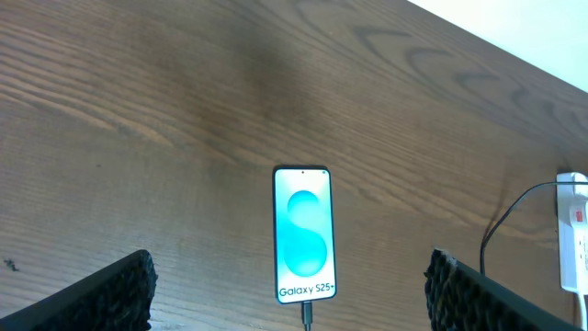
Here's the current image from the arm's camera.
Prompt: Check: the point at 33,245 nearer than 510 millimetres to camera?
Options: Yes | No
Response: Yes

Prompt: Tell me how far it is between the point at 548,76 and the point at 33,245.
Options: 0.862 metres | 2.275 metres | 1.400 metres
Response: 0.862 metres

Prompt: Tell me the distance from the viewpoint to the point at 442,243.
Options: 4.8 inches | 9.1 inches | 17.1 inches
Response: 17.1 inches

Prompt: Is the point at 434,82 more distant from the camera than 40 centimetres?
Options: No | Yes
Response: Yes

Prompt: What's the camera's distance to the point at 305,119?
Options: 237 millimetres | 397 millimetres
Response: 397 millimetres

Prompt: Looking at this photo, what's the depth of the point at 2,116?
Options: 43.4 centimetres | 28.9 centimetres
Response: 28.9 centimetres

